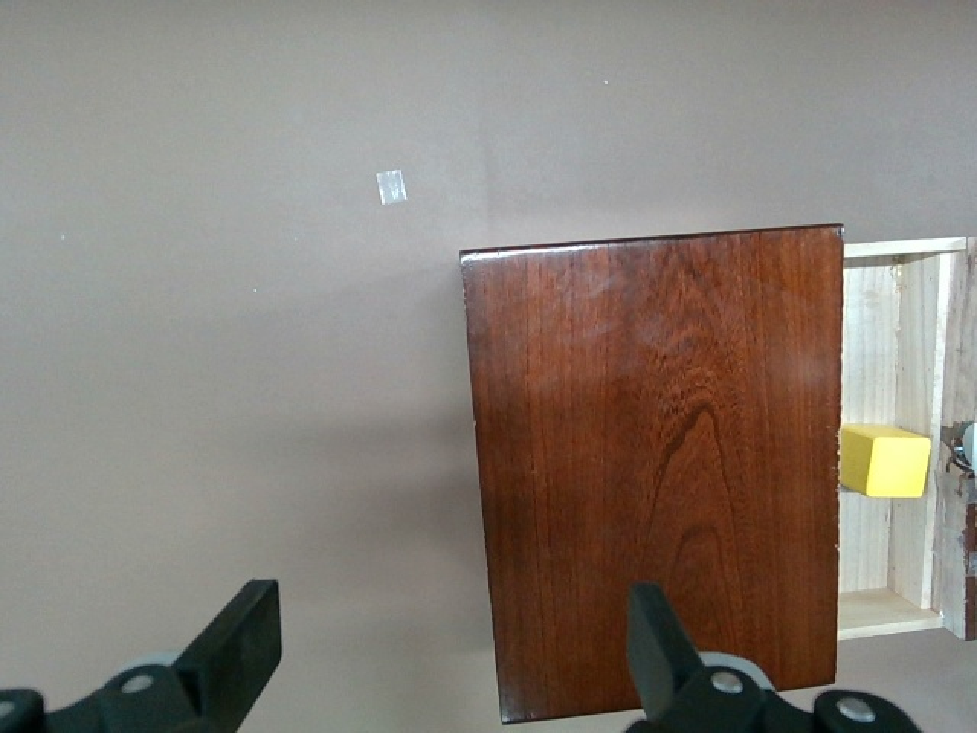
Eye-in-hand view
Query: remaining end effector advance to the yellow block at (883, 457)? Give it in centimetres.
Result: 29.4 cm
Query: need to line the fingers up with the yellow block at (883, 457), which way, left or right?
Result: right
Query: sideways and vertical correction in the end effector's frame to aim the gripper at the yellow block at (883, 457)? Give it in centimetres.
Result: 31.5 cm right; 3.0 cm down
